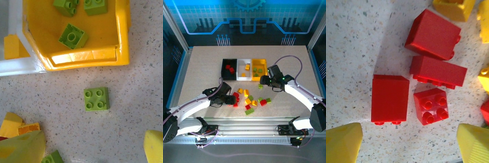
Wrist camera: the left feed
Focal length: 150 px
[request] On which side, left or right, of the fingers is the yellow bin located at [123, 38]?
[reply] Right.
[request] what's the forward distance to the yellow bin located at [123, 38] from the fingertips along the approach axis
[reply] Approximately 9.4 cm.
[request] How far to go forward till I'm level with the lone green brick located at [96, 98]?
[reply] Approximately 10.3 cm.
